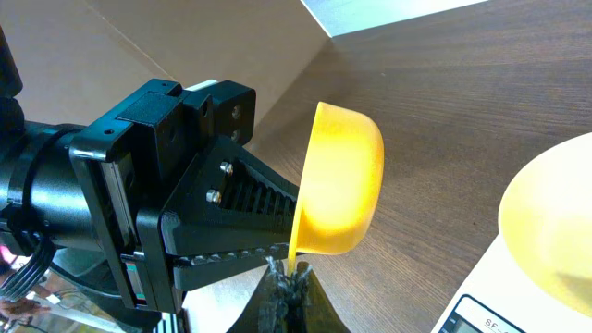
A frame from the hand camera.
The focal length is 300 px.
**Please, the length of the scoop at <344, 163>?**
5.5 cm

**Tell me the distance from the viewpoint to the scoop at <344, 163>.**
10.5 cm

**What's the distance to the white scale at <500, 304> from the camera position?**
21.6 cm

